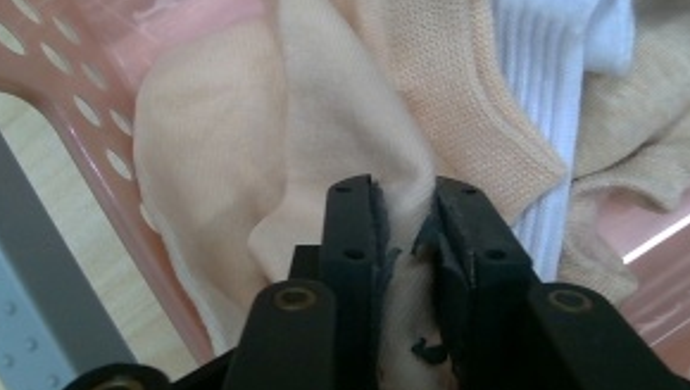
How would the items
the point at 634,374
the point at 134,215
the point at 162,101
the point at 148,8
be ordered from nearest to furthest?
the point at 634,374 → the point at 134,215 → the point at 162,101 → the point at 148,8

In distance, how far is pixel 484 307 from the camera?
0.07 meters

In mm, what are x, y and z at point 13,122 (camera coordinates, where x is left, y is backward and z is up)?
(105, -164, 23)

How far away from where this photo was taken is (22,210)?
0.269 feet

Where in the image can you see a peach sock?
[329, 112]

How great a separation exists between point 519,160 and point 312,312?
7.2 centimetres

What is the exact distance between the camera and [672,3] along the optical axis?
0.13 meters

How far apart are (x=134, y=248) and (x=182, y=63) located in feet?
0.19

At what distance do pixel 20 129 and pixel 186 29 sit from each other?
0.202 feet

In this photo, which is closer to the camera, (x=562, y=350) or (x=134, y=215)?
(x=562, y=350)

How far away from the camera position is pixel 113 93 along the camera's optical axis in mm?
143

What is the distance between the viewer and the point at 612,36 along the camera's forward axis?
4.47 inches

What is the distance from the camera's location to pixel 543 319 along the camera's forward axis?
67 millimetres

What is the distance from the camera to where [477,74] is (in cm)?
11.5

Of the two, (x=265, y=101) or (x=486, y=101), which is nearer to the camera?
(x=486, y=101)

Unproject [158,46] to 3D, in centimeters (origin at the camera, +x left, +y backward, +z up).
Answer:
(5.8, -16.0, 4.6)

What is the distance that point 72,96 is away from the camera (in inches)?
4.73

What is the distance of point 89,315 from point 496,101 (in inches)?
3.60
